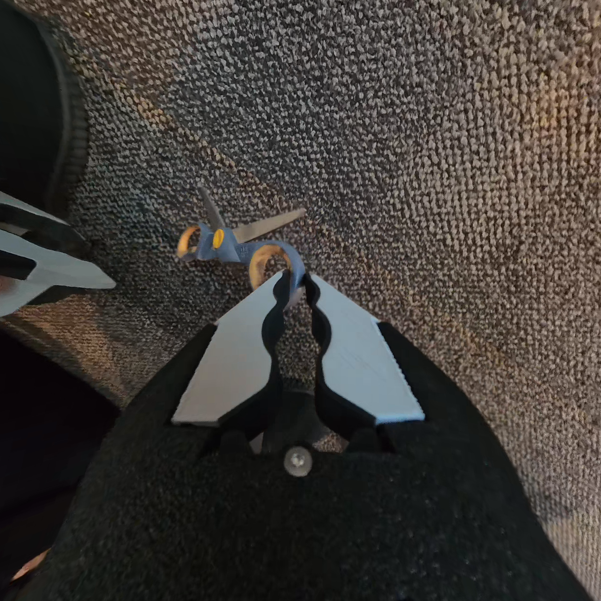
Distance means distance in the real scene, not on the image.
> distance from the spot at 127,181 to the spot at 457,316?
39.8 centimetres.
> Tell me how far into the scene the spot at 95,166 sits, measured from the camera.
28.4 centimetres.
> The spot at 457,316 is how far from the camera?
27.8 centimetres.
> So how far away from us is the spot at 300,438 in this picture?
32.5 centimetres.
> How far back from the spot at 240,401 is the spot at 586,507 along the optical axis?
28.3 centimetres.
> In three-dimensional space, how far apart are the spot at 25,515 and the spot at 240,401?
46.5 centimetres.
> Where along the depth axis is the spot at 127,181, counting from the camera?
28.4 centimetres.
